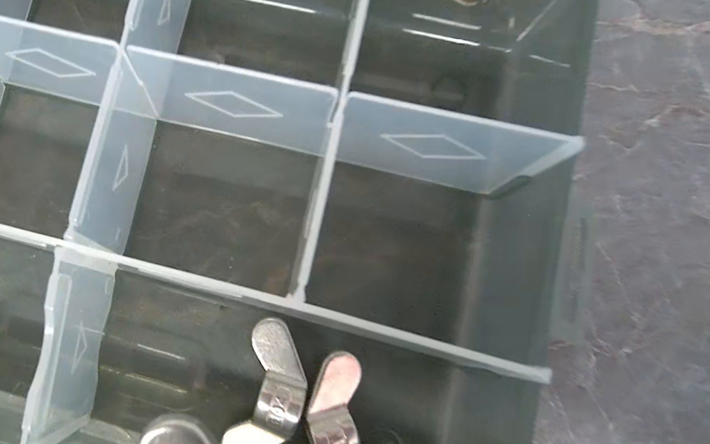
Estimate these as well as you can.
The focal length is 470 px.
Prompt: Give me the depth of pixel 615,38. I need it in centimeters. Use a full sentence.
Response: Looking through the camera, pixel 615,38 is about 24.6 centimeters away.

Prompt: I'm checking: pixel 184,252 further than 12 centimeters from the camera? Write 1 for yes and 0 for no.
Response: 1

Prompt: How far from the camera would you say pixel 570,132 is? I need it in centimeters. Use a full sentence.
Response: In camera coordinates, pixel 570,132 has a depth of 17.4 centimeters.

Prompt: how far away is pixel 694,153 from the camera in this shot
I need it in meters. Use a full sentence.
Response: In camera coordinates, pixel 694,153 has a depth of 0.241 meters.

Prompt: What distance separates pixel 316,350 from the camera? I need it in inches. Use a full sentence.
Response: Relative to the camera, pixel 316,350 sits at a depth of 7.3 inches.

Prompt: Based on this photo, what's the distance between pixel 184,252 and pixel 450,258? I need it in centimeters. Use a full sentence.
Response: The actual distance between pixel 184,252 and pixel 450,258 is close to 10.9 centimeters.

